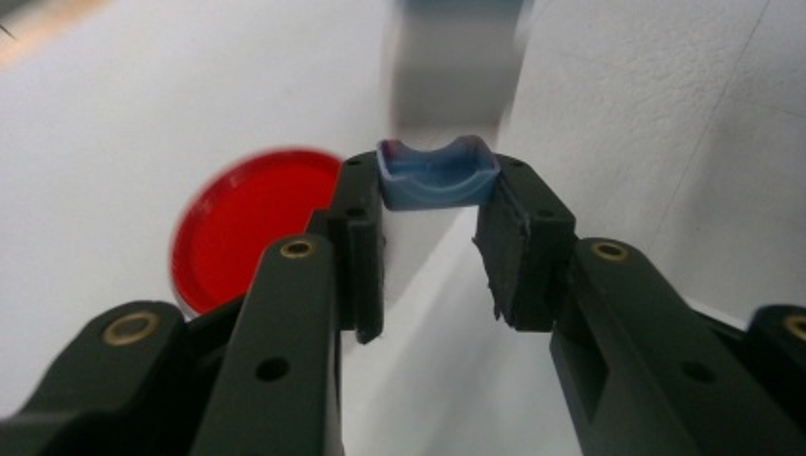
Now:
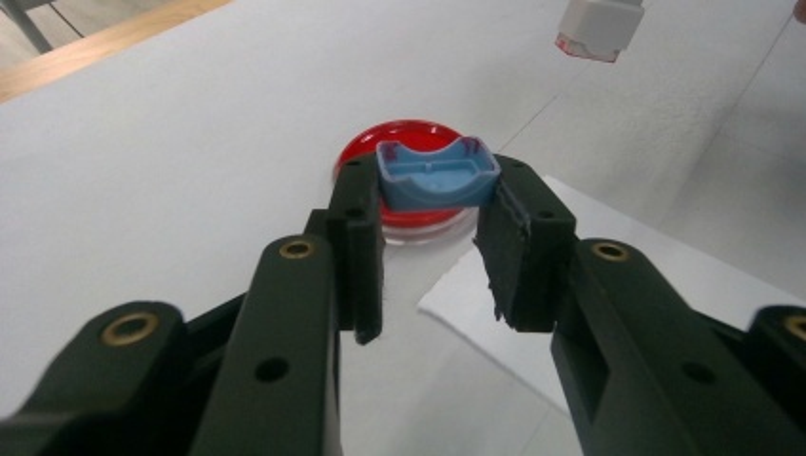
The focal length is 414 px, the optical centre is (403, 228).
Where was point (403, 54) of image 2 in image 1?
[296, 44]
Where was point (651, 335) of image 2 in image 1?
on the gripper
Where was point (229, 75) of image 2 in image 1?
[81, 109]
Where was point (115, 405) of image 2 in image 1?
on the gripper
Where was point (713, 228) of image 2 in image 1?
[723, 258]
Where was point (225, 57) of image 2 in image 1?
[80, 86]
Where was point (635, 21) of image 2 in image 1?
out of view
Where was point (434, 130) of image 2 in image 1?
[310, 159]
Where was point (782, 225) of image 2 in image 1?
out of view
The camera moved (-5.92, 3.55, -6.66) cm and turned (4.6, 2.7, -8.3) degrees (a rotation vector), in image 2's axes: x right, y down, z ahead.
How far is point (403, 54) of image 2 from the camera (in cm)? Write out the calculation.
Same point in image 1: (296, 44)
Lens distortion: small
With the camera's turn undone = (296, 44) rotated by (-4.6, -2.7, 8.3) degrees = (304, 66)
Shift in x = 304 - 403 = -99 px
Pixels from centre = 304 - 403 = -99 px
Depth = (focal length * move right - pixels from centre * move ahead) / shift = (414 * (-5.92) - (-99) * (-6.66)) / (-99) = (-2450.88 - 659.34) / (-99) = -3110.22 / (-99) = 31.4 cm
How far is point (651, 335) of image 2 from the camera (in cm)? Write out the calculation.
Same point in image 1: it moves with the camera, so can't triangulate
Estimated depth: about 5.4 cm
